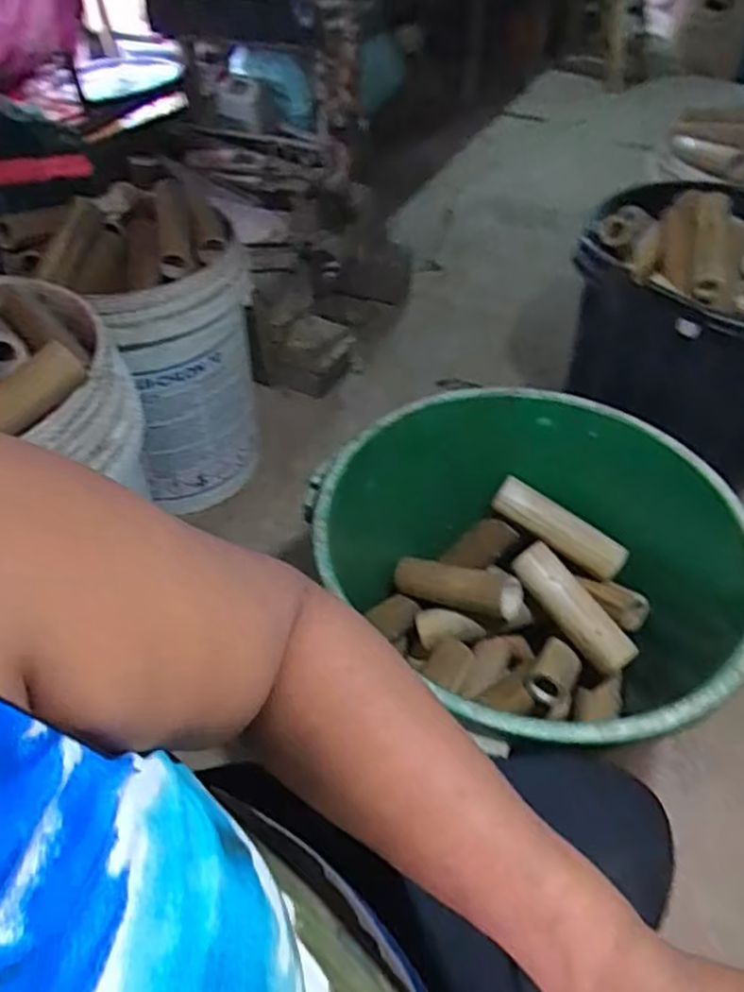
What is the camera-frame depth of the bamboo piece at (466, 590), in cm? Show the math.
Opposite edges: (394, 571), (523, 601)
Real span across the line of sight ~ 18.4 cm
Apparent span = sqrt((523 - 394)**2 + (601 - 571)**2) = 132 px
Focal length ~ 690 px
Distance = focal length * real span / apparent span = 690 * 18.4 / 132 = 96.2 cm
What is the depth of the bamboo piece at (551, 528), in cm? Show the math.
Opposite edges: (498, 489), (620, 570)
Real span across the line of sight ~ 19.2 cm
Apparent span = sqrt((620 - 498)**2 + (570 - 489)**2) = 146 px
Distance = focal length * real span / apparent span = 690 * 19.2 / 146 = 90.7 cm
